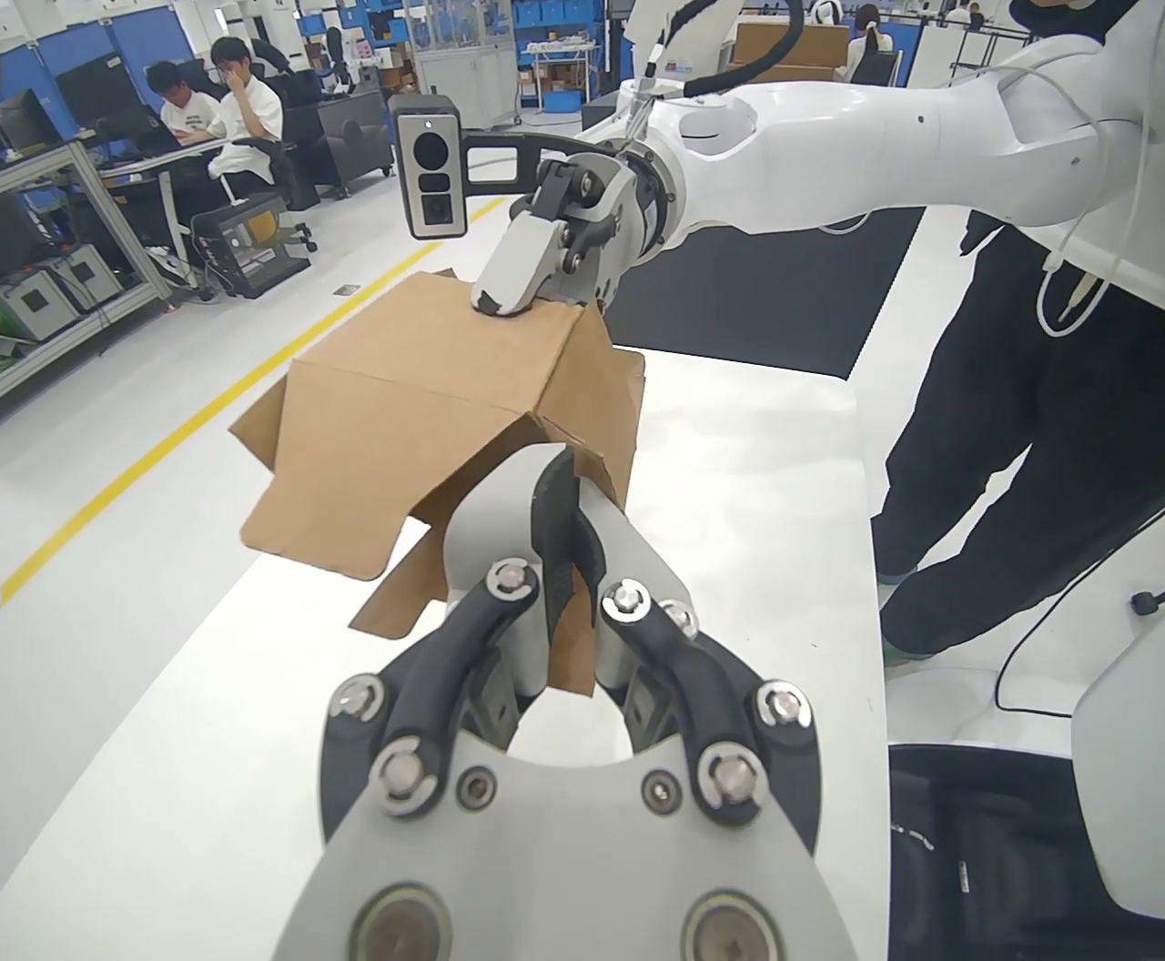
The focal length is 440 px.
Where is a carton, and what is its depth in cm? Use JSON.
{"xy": [378, 429], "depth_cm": 12.7}
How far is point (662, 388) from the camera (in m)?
0.592
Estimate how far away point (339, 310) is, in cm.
221.7
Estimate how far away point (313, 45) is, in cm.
334.4
